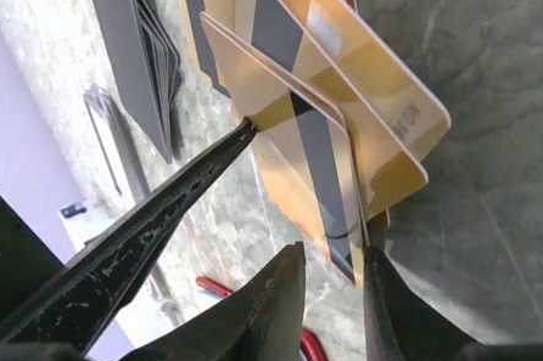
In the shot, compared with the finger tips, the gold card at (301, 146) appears higher.
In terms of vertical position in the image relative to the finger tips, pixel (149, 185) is further up.
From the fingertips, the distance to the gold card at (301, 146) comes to 34 millimeters.
